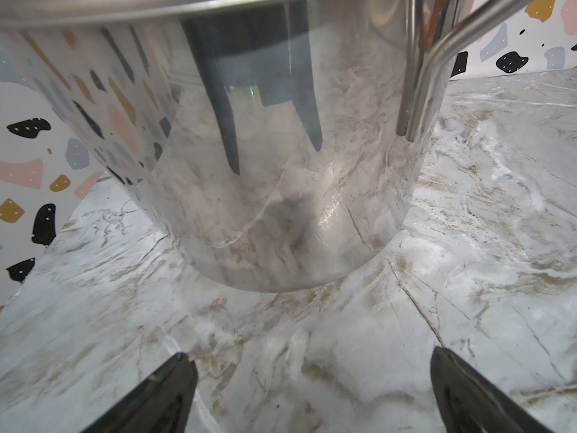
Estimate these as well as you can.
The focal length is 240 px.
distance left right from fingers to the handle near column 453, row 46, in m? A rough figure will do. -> right: 0.06 m
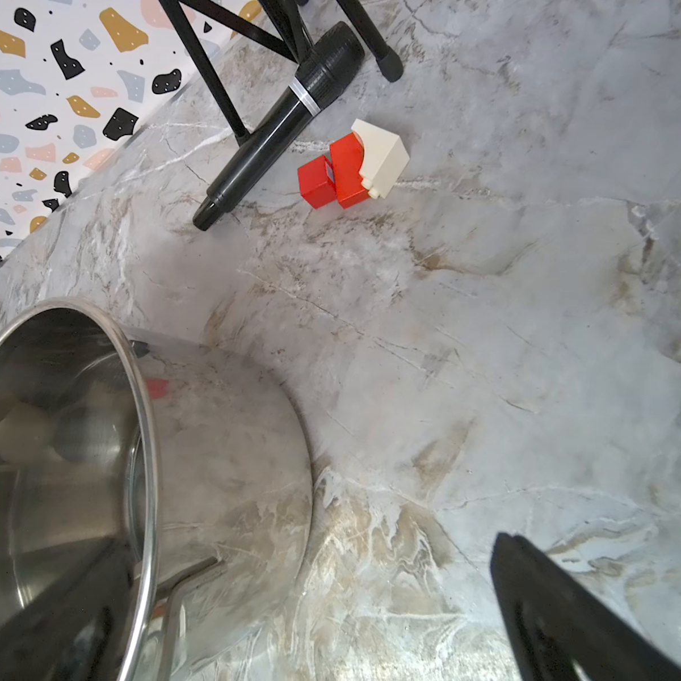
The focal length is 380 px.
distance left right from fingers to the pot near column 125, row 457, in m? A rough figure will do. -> left: 0.20 m
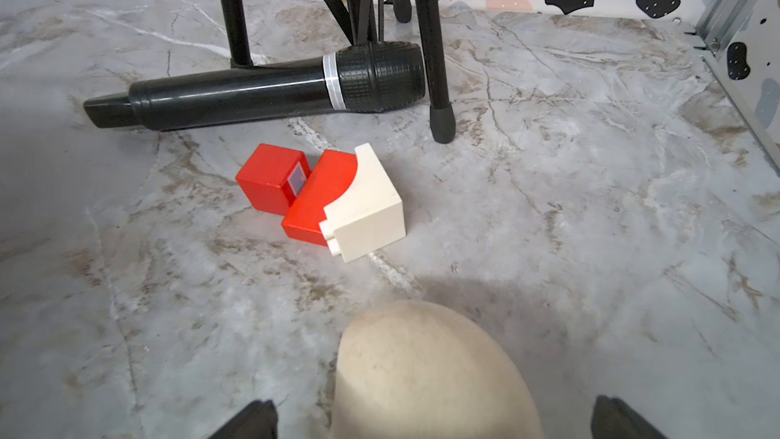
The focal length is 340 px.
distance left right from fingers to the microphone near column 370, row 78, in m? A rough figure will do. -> left: 0.05 m
